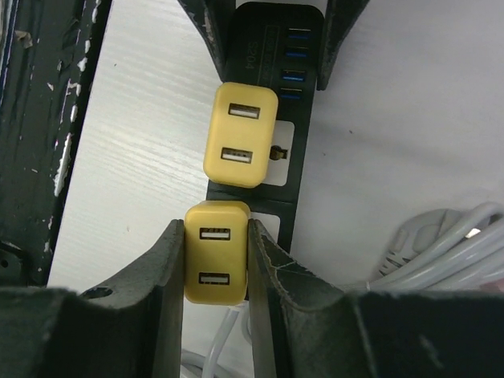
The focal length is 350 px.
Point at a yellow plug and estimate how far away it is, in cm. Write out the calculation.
Position in the image: (246, 103)
Edges: (232, 184), (249, 85)
Size in pixels = √((249 − 232)² + (184 − 85)²) = 100 px
True size ≈ 4.1 cm
Distance = focal length × true size / size in pixels = 350 × 4.1 / 100 = 14.3 cm
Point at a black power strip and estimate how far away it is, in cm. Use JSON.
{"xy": [275, 29], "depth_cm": 18.0}
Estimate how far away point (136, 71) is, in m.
0.230
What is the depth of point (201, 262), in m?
0.136
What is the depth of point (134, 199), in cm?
24.3
